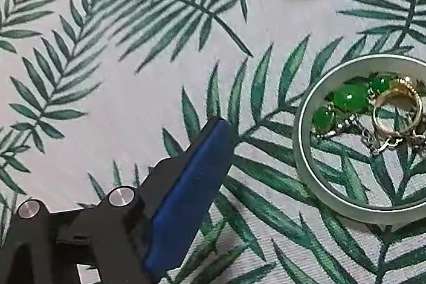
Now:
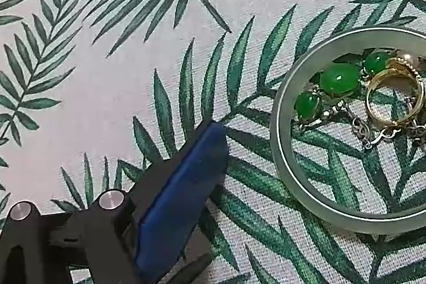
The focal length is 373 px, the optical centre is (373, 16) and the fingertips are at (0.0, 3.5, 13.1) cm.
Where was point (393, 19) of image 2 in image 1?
[394, 47]
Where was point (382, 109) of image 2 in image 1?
[386, 123]
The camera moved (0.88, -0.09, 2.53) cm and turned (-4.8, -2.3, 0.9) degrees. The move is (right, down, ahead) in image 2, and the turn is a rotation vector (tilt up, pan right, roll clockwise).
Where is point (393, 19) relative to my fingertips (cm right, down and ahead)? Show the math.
In image 1: (394, 47)
Lens distortion: small
With the camera's turn undone = (394, 47) rotated by (4.8, 2.3, -0.9) degrees = (409, 15)
Disparity in x = 409 - 393 = 16 px
Pixels from centre = 409 - 373 = 36 px
Depth = (focal length × move right - pixels from centre × move ahead) / disparity = (373 × 0.88 - 36 × 2.53) / 16 = (328.24 - 91.08) / 16 = 237.16 / 16 = 14.8 cm
Right of the camera = (x - centre x) × depth / focal length = (393 - 373) × 14.8 / 373 = 0.8 cm
Down from the camera = (y - centre y) × depth / focal length = (19 - 16) × 14.8 / 373 = 0.1 cm
Offset = (right, down, depth) - fingertips = (0.8, 0.1, 14.8) - (0.0, 3.5, 13.1) = (0.8, -3.4, 1.7) cm
Between the fingers? no
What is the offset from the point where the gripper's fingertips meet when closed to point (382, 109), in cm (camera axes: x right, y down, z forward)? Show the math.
In image 1: (386, 123)
Lens distortion: small
With the camera's turn undone = (386, 123) rotated by (4.8, 2.3, -0.9) degrees = (402, 90)
Disparity in x = 402 - 382 = 20 px
Pixels from centre = 402 - 373 = 29 px
Depth = (focal length × move right - pixels from centre × move ahead) / disparity = (373 × 0.88 - 29 × 2.53) / 20 = (328.24 - 73.37) / 20 = 254.87 / 20 = 12.7 cm
Right of the camera = (x - centre x) × depth / focal length = (382 - 373) × 12.7 / 373 = 0.3 cm
Down from the camera = (y - centre y) × depth / focal length = (109 - 16) × 12.7 / 373 = 3.2 cm
Offset = (right, down, depth) - fingertips = (0.3, 3.2, 12.7) - (0.0, 3.5, 13.1) = (0.3, -0.3, -0.4) cm
Between the fingers? yes
